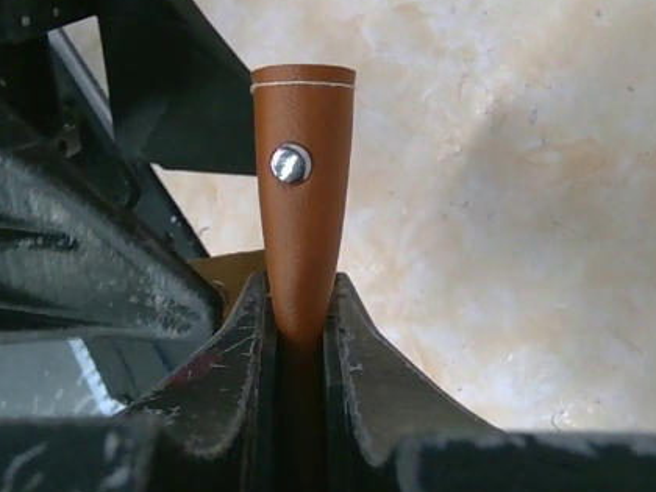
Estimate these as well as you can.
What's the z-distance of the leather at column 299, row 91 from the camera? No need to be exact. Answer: 4 inches
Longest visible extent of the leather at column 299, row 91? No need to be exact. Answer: 2 inches
